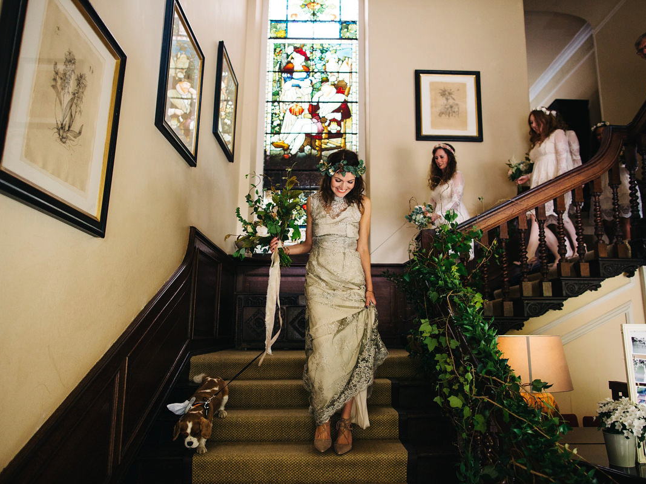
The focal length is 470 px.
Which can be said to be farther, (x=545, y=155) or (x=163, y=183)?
(x=545, y=155)

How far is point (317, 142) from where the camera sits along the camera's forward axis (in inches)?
227

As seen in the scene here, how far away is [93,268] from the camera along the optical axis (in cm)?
205

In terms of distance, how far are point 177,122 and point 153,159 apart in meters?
0.47

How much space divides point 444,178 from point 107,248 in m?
3.50

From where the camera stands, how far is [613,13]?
605 centimetres

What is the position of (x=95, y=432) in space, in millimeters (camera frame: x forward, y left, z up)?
(2050, 981, -821)

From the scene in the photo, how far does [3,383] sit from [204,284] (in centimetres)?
206

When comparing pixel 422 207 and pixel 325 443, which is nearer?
pixel 325 443

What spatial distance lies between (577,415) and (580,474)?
8.64 feet

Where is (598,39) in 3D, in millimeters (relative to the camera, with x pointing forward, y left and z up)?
(6432, -3829, 2822)

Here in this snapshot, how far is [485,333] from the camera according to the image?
232cm

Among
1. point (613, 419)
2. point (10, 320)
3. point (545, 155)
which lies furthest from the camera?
point (545, 155)

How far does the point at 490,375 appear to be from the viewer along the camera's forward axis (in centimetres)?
217

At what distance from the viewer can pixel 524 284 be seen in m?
3.61

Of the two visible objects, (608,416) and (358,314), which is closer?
(608,416)

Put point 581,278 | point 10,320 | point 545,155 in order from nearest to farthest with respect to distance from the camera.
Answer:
point 10,320 → point 581,278 → point 545,155

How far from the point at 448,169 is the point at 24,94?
13.0ft

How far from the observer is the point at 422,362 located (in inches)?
116

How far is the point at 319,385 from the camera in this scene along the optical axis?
255 cm

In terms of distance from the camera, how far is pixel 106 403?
2139 mm

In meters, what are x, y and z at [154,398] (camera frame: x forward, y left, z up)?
(2.63, 0.94, -0.87)

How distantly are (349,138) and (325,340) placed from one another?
3.72m
